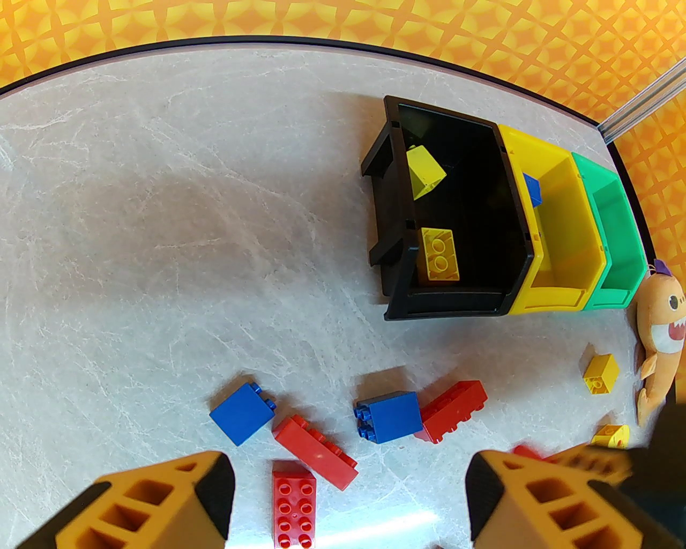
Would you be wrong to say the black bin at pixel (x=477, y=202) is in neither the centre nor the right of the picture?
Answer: Yes.
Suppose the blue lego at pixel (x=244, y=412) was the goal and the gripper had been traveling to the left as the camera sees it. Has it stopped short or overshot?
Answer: Stopped short.
